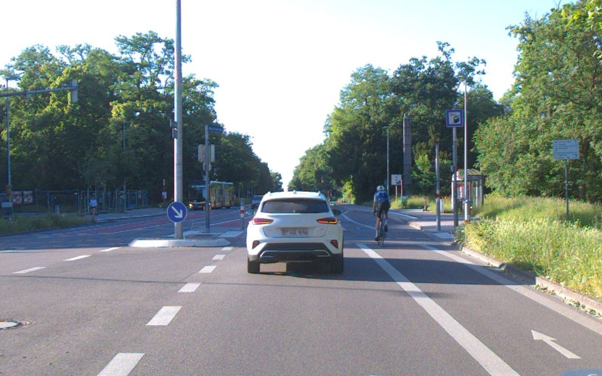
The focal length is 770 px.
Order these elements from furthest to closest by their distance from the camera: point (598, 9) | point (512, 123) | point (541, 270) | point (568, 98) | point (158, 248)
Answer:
point (512, 123) > point (568, 98) > point (158, 248) > point (541, 270) > point (598, 9)

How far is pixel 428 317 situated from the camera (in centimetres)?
944

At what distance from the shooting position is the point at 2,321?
29.2ft

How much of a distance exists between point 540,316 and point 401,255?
27.9ft

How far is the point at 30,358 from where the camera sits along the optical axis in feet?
22.9

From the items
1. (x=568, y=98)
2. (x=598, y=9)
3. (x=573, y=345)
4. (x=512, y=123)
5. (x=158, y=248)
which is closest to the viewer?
(x=573, y=345)

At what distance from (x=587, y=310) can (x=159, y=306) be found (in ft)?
18.2

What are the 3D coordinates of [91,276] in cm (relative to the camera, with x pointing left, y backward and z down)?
(373, -1374, 151)

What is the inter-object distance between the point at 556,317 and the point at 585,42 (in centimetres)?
5803

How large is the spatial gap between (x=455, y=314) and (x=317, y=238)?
13.8ft

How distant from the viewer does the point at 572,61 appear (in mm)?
60680

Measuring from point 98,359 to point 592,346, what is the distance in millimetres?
4814

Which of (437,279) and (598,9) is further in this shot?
(437,279)

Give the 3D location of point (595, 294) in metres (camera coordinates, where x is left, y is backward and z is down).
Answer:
(-4.05, -10.62, 1.39)

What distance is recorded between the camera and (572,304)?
10574 mm

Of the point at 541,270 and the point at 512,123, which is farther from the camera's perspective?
the point at 512,123

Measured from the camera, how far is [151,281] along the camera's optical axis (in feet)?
42.8

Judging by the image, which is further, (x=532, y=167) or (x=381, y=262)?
(x=532, y=167)

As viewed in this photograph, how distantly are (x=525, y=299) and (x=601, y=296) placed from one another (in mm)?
1052

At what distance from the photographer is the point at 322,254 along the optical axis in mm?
13408

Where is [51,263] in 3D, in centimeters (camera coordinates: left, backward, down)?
(531, -1646, 155)

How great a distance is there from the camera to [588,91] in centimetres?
6245

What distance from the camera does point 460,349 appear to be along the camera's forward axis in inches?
298
